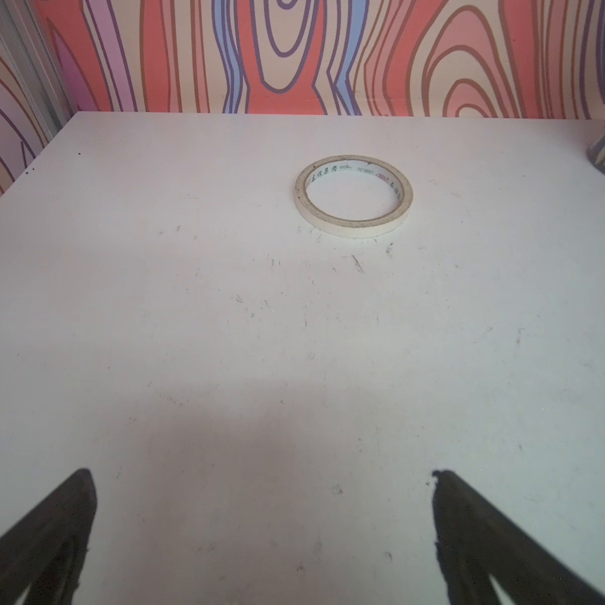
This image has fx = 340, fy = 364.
In the gripper's frame, the tape roll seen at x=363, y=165 sits relative to its pointing line, up or down, at 51 millimeters up.
The approach-axis offset between the TCP and the tape roll is 249 millimeters.
With respect to the gripper tips, the lateral displacement of the tape roll is 91 millimeters to the right.
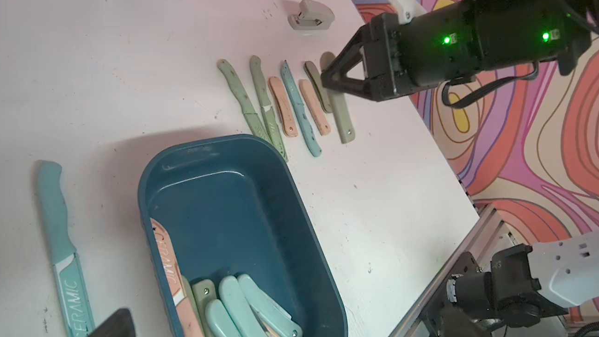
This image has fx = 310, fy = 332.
The approach-axis offset between the TCP and the teal knife seen at x=52, y=206 is 162 millimeters.
With respect to the gripper tips, the lateral displacement of the teal knife seen at x=52, y=206 is 205 millimeters to the left.
